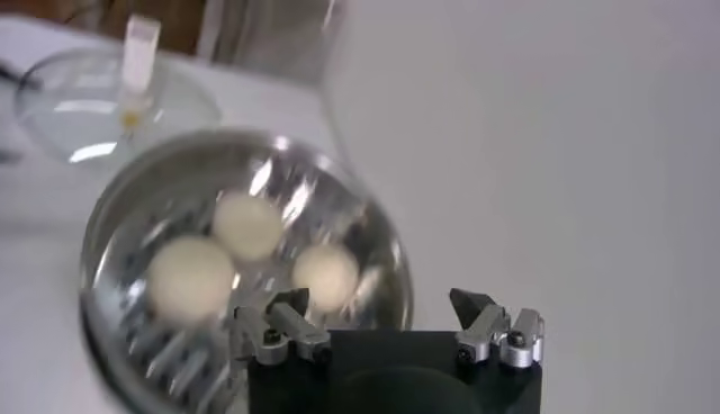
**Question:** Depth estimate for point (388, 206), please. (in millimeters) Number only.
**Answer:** 689

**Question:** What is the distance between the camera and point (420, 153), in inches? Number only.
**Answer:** 26.4

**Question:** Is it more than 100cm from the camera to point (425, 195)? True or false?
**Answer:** False.

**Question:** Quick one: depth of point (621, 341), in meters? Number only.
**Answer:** 0.378

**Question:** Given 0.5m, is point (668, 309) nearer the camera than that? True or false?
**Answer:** True.

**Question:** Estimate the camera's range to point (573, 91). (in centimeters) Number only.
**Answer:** 41.5

